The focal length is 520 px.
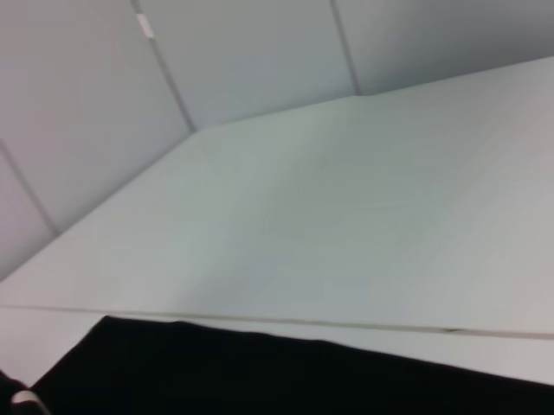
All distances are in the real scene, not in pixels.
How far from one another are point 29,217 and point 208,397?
616 mm

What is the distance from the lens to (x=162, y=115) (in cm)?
111.0

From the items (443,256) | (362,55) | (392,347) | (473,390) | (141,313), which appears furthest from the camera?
(362,55)

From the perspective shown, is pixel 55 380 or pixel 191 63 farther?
pixel 191 63

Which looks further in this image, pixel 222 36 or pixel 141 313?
pixel 222 36

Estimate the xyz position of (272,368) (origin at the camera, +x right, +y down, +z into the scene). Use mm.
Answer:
(-8, 127, 418)

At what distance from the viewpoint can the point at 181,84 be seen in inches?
44.27

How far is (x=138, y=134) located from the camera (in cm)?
106.2

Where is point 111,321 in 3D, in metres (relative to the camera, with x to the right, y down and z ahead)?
(-0.186, 0.122, 0.576)

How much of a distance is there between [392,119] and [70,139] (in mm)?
566

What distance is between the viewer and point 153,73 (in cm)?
108.8

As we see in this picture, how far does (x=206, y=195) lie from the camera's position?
817 millimetres

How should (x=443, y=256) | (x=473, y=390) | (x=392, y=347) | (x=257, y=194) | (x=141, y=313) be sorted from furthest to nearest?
(x=257, y=194) > (x=141, y=313) > (x=443, y=256) > (x=392, y=347) > (x=473, y=390)

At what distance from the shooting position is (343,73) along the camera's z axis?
0.97 m

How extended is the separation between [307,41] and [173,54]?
0.982 ft

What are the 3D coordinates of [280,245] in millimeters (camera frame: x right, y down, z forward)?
(-2, 42, 594)

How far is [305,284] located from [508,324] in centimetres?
19.3

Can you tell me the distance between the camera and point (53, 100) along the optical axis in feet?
3.02

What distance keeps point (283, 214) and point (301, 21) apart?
0.45 meters

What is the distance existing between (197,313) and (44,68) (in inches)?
23.65

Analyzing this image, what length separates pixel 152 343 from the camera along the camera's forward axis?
51.2 cm

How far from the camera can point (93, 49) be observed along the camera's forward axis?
0.98 meters
